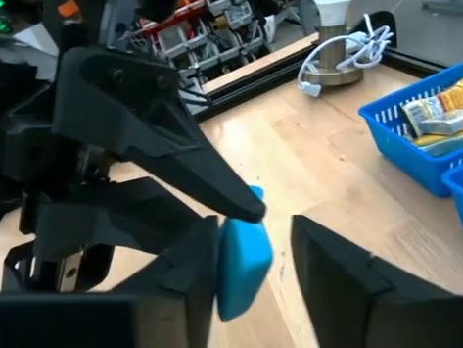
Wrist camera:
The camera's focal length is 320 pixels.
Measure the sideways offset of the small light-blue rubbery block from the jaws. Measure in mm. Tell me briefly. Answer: Roughly 5 millimeters to the left.
